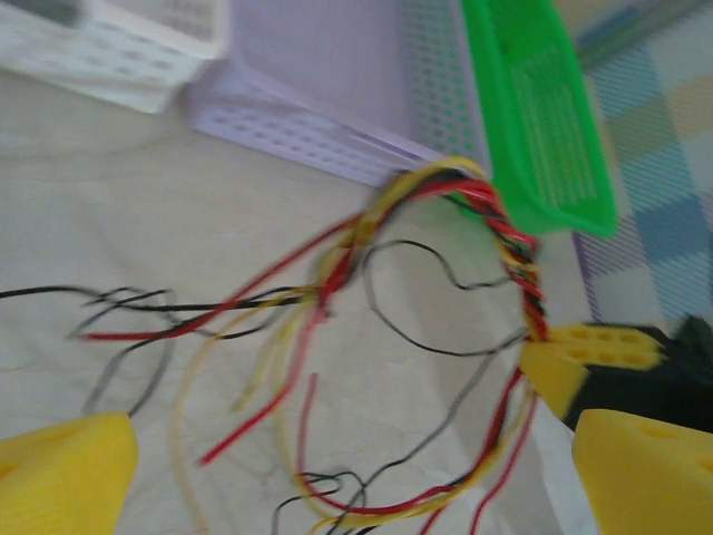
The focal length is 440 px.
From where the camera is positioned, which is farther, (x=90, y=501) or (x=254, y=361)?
(x=254, y=361)

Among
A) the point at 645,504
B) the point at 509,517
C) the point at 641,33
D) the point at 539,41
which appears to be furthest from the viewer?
the point at 641,33

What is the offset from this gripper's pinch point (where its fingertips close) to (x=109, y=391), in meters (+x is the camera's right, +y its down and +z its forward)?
(-0.125, 0.028, 0.132)

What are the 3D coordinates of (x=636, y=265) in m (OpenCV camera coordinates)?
(0.466, -0.005, 0.706)

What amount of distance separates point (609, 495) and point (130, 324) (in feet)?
0.761

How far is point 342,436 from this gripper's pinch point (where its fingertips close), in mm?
236

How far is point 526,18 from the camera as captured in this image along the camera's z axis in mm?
630

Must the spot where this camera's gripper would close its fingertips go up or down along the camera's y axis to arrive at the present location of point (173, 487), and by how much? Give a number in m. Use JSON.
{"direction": "down", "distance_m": 0.082}

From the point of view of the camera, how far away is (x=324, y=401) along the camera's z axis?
311 mm

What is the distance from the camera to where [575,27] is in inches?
28.14

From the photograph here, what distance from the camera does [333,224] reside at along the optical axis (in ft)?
1.183

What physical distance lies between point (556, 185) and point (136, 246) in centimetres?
55.4

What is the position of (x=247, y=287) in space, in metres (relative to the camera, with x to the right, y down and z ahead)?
(-0.068, 0.012, 0.292)

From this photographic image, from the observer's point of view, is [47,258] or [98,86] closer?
[47,258]

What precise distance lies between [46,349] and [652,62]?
891mm

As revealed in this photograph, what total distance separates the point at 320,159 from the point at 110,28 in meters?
0.173

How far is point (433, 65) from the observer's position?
447 millimetres

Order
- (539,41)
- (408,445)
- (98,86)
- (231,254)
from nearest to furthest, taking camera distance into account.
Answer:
1. (98,86)
2. (231,254)
3. (408,445)
4. (539,41)

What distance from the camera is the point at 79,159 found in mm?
243

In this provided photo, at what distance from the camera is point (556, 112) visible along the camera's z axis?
62.0 cm

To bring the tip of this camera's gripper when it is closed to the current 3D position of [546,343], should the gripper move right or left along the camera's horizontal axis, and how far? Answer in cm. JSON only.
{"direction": "right", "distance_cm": 10.6}

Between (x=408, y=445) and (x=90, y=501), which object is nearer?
(x=90, y=501)

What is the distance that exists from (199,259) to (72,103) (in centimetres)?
11.3

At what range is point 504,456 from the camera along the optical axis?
1.426ft

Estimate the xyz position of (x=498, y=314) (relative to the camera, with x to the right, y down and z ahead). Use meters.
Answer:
(0.168, 0.052, 0.495)

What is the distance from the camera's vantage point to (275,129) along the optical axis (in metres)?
0.295

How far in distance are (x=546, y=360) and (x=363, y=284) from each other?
0.168m
